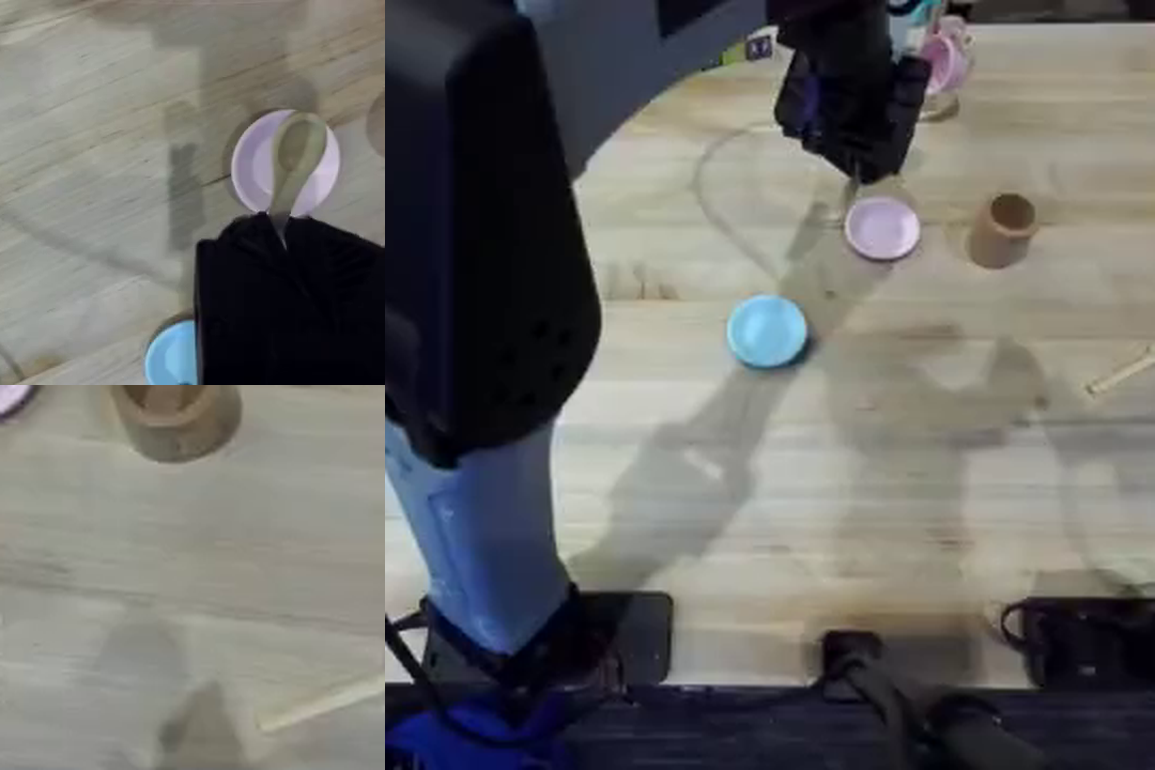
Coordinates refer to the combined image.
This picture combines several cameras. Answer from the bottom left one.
### What's the depth of point (357, 584) in this frame? Roughly is fine. Reply in plain English.
Looks like 475 mm.

### I want to know how far the fork seen at (328, 706) is from the camera. Roughly is fine. Reply in plain English.
Its depth is about 463 mm.

### distance camera point (362, 402)
Roughly is fine. Reply in plain English.
The depth is 494 mm.

### Camera distance of point (225, 668)? Roughly is fine. Reply in plain English.
Its depth is about 471 mm.

### What's the range from the camera to point (304, 672)? Roughly is fine. Reply in plain English.
Its depth is about 468 mm.

